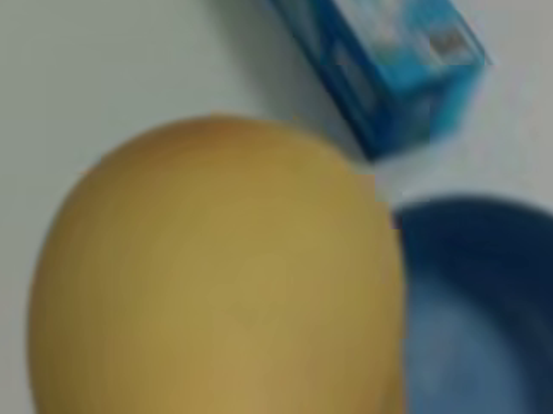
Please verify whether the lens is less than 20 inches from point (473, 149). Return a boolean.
True
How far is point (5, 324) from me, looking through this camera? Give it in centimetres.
I'd estimate 38.2 centimetres.
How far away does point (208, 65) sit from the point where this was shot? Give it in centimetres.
It's roughly 45.0 centimetres from the lens.
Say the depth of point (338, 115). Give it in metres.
0.434 metres.
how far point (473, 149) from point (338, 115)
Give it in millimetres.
approx 56 millimetres
